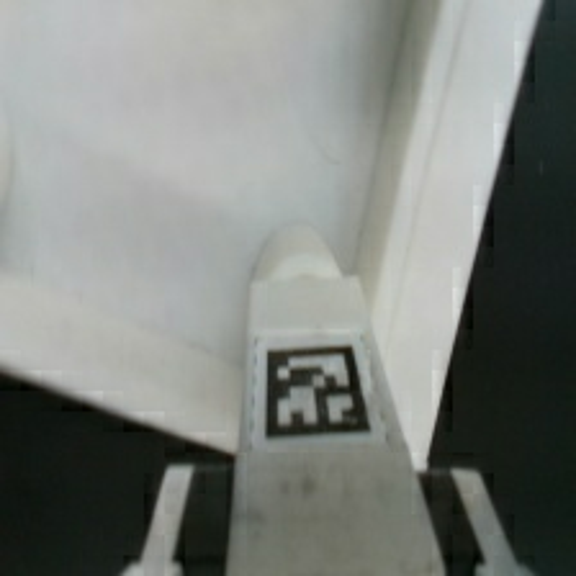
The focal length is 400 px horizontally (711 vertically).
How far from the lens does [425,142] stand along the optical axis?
12.0cm

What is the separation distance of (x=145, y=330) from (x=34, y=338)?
35 mm

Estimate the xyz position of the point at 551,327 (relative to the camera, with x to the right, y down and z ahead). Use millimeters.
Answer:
(104, 10, 164)

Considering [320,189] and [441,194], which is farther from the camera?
[320,189]

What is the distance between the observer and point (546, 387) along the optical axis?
16.8 cm

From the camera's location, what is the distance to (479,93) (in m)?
0.119

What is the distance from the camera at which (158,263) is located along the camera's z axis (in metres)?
0.145

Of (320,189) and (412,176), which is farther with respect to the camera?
(320,189)

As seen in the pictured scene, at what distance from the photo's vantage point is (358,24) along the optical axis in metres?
0.138

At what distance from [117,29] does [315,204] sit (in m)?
0.073

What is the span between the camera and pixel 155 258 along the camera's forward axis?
5.69 inches

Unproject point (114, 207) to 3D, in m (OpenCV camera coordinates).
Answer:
(-0.061, -0.015, 0.141)

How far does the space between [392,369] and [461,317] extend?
4.5 centimetres

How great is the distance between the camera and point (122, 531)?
0.530 feet

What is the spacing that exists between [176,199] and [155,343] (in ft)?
0.098

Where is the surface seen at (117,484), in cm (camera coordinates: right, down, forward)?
(-6.8, 4.4, 15.8)

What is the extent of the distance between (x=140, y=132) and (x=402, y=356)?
0.316ft

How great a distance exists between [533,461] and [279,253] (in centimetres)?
12.4

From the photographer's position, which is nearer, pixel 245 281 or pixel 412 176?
pixel 412 176

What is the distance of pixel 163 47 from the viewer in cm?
13.4

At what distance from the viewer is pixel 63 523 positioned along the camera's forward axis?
0.159 m
